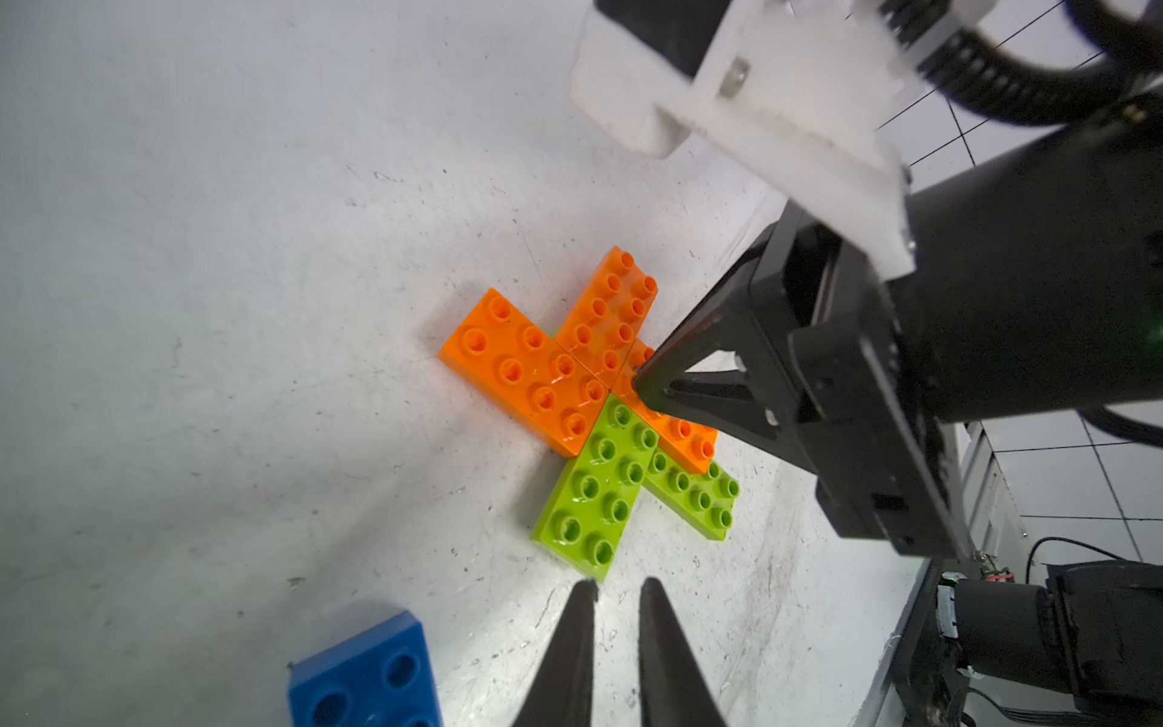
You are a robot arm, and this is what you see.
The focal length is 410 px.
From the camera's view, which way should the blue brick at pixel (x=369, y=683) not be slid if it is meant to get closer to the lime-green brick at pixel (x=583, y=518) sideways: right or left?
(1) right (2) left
(2)
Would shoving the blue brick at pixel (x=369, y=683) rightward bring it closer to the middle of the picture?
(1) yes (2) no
(1)
